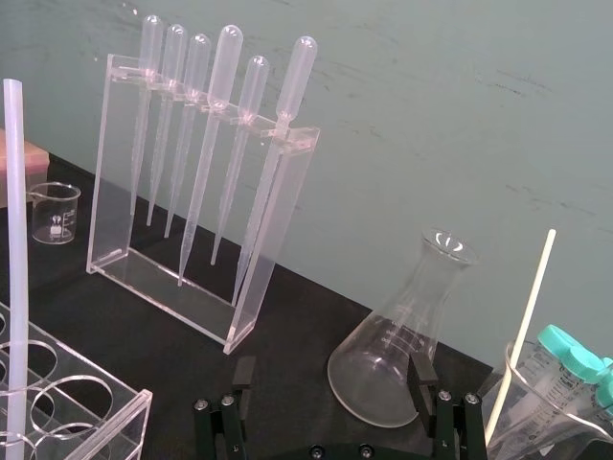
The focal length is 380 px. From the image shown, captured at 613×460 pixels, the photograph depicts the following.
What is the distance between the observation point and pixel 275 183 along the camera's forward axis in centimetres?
25.5

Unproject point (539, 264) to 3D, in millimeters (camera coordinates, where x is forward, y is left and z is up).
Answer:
(290, -178, -22)

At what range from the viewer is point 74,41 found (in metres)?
0.769

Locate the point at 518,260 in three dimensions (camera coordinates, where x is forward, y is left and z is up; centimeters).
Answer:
(60.9, -33.9, -3.9)

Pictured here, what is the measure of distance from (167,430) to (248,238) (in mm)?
140

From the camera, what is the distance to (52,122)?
861 millimetres

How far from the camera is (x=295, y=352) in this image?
1.102 feet

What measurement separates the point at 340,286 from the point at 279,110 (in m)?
0.520

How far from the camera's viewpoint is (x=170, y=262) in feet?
1.290

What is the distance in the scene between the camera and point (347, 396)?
297mm

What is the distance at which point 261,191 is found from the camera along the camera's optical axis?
27.3cm

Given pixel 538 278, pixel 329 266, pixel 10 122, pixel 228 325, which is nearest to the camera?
pixel 10 122

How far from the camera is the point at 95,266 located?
337 mm

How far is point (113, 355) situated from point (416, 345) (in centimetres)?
22.1

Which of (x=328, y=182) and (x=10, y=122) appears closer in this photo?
(x=10, y=122)

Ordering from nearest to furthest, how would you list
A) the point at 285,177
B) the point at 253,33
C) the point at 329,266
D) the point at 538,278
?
the point at 285,177, the point at 538,278, the point at 253,33, the point at 329,266

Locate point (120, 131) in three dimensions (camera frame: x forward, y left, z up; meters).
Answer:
(0.292, 0.148, 0.081)

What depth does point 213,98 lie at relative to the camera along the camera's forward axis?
25.1cm

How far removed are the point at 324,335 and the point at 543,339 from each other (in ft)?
0.606

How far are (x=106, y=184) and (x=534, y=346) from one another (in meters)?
0.359

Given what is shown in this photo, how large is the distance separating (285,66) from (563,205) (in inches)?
19.43

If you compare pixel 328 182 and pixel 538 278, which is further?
pixel 328 182
